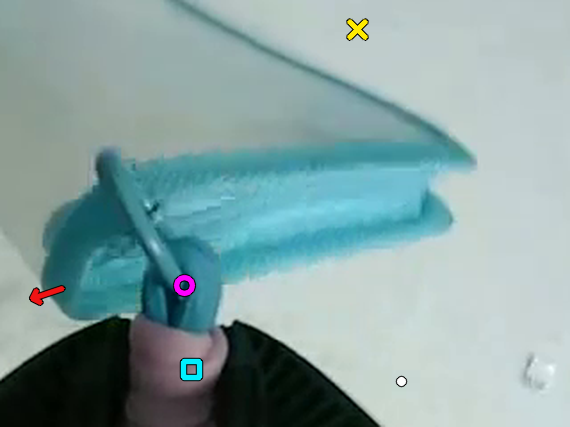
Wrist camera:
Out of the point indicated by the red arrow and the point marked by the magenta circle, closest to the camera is the point marked by the magenta circle.
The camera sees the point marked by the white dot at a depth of 35.1 cm.
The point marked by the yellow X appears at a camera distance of 39.5 cm.
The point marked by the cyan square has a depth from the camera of 12.3 cm.
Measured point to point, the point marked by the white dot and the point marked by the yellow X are 16.6 cm apart.
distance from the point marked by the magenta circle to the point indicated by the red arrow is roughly 19.2 cm
